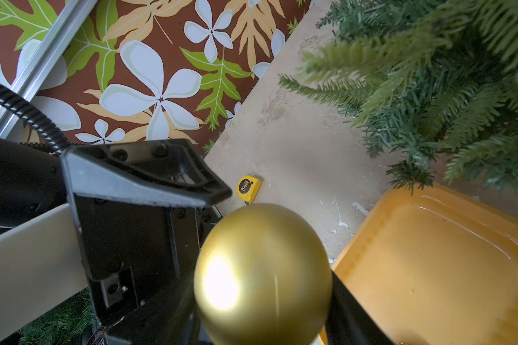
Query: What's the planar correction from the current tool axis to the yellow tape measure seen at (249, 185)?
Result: left 3.1 cm and down 15.6 cm
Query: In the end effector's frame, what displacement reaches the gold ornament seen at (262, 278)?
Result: right 0.0 cm, up 3.0 cm and back 2.0 cm
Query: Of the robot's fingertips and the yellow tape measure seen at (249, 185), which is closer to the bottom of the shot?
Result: the robot's fingertips
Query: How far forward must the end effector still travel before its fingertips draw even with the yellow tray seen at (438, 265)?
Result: roughly 12.2 cm
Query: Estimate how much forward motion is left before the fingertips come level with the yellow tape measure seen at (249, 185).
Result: roughly 34.8 cm
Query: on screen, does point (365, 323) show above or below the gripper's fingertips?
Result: below
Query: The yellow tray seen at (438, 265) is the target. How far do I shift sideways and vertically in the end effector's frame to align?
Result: right 23.7 cm and down 13.8 cm
